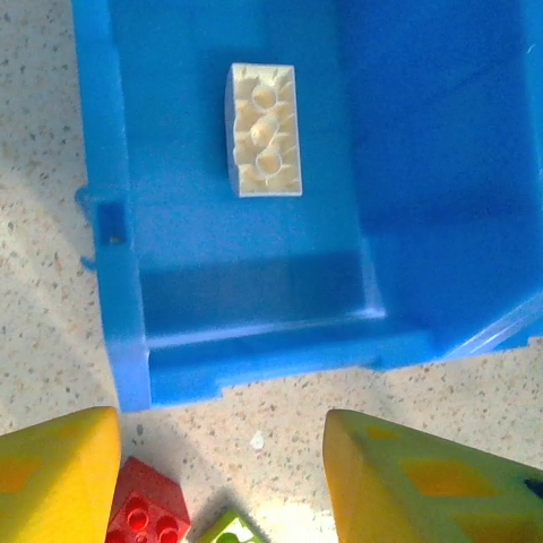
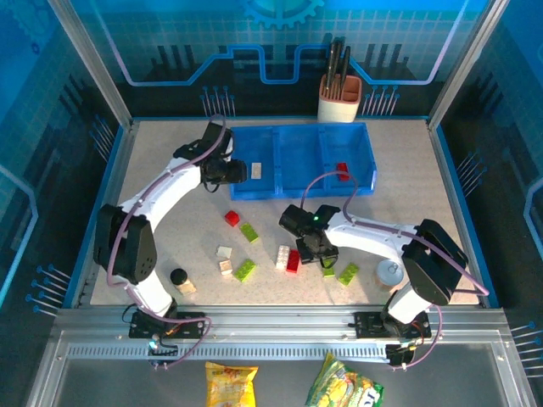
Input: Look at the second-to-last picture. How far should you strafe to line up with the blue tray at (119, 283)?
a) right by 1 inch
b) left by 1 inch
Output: b) left by 1 inch
